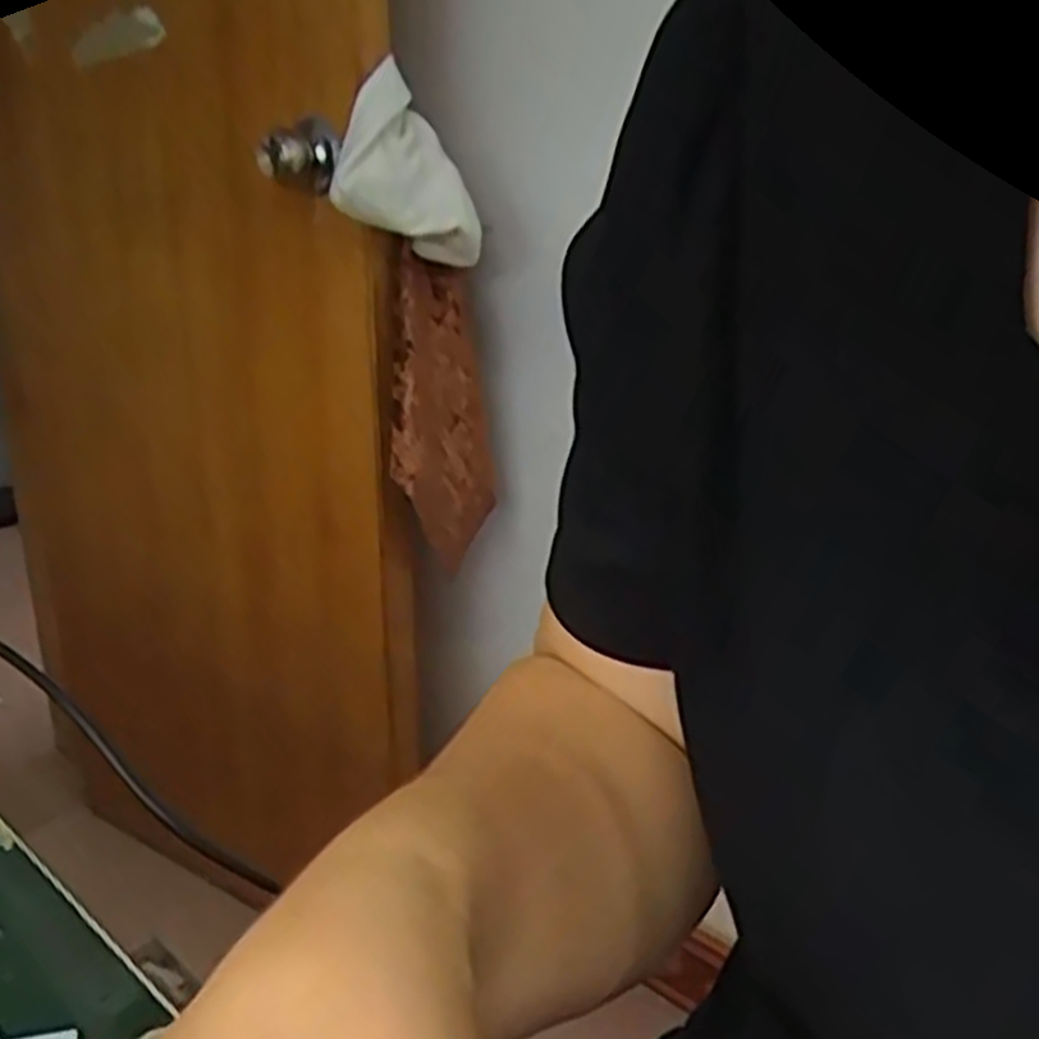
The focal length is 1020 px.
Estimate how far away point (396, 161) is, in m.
0.927
